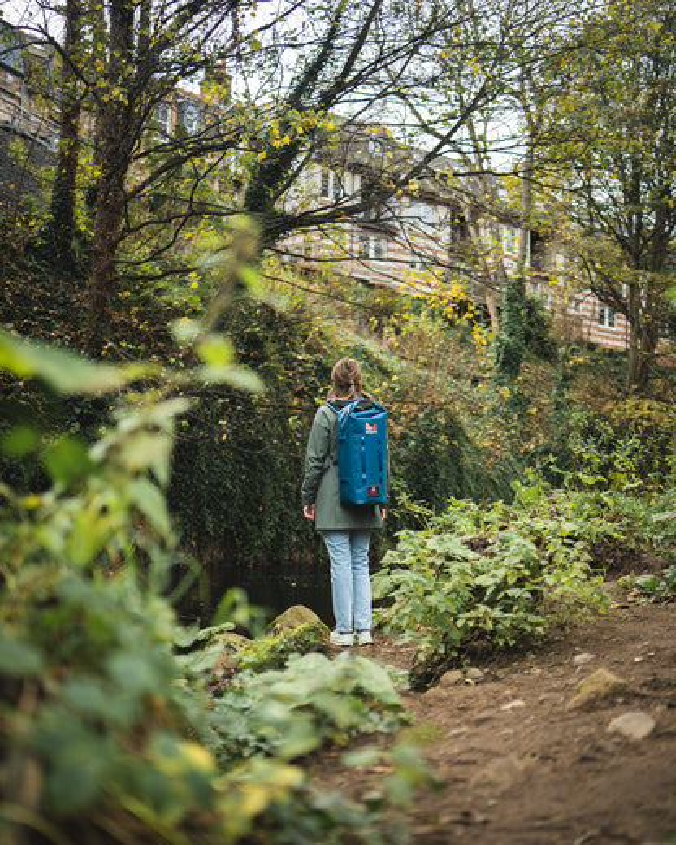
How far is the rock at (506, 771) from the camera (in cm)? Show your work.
Endpoints: (470, 786), (534, 760)
Real size ≈ 21.6 cm
Size in the image = √((534 − 470)² + (786 − 760)²) = 69 px
Focal length ≈ 680 px
Distance from the camera = focal length × real size ÷ size in the image = 680 × 21.6 ÷ 69 = 212.9 cm
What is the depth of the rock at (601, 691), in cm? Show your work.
Endpoints: (567, 708), (623, 680)
Real size ≈ 26.1 cm
Size in the image = √((623 − 567)² + (708 − 680)²) = 63 px
Distance from the camera = focal length × real size ÷ size in the image = 680 × 26.1 ÷ 63 = 281.7 cm
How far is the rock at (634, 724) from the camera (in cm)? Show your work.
Endpoints: (608, 726), (655, 726)
Real size ≈ 16.6 cm
Size in the image = 655 − 608 = 47 px
Distance from the camera = focal length × real size ÷ size in the image = 680 × 16.6 ÷ 47 = 240.2 cm
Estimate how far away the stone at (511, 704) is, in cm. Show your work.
Endpoints: (500, 708), (525, 702)
Real size ≈ 11.6 cm
Size in the image = √((525 − 500)² + (708 − 702)²) = 26 px
Distance from the camera = focal length × real size ÷ size in the image = 680 × 11.6 ÷ 26 = 303.4 cm
